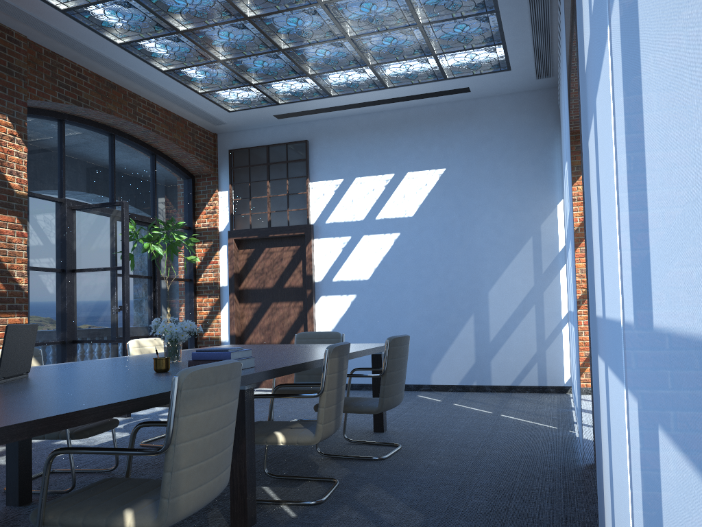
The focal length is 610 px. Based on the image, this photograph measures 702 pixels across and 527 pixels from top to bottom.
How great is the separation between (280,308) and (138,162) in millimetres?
2904

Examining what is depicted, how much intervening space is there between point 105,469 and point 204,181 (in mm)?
6045

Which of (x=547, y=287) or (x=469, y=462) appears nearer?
(x=469, y=462)

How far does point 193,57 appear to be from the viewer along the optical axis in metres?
6.81

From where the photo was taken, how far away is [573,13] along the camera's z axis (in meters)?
5.35

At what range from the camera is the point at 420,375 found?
8.45 m

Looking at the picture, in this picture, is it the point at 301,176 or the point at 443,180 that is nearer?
the point at 443,180

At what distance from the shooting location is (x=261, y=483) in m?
4.00

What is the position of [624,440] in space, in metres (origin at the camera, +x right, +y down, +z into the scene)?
(0.58, 0.32, 1.28)

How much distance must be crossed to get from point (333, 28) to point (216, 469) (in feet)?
16.7

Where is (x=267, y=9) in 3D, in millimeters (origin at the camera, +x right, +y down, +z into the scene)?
(-802, -2650, 5799)

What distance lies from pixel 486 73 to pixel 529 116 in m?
1.01

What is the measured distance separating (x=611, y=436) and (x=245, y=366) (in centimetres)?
216

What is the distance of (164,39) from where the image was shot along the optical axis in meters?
6.35

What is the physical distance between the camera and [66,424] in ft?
6.25

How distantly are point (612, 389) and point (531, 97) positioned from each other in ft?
24.1

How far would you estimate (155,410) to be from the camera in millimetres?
7308

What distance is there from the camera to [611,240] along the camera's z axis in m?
1.39

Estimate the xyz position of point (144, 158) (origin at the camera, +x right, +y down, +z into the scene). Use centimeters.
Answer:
(-294, -184, 863)

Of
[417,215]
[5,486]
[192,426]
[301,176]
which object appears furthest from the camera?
[301,176]

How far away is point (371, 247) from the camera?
874cm

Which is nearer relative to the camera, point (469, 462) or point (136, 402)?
point (136, 402)

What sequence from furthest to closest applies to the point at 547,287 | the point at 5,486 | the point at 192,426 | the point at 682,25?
1. the point at 547,287
2. the point at 5,486
3. the point at 192,426
4. the point at 682,25
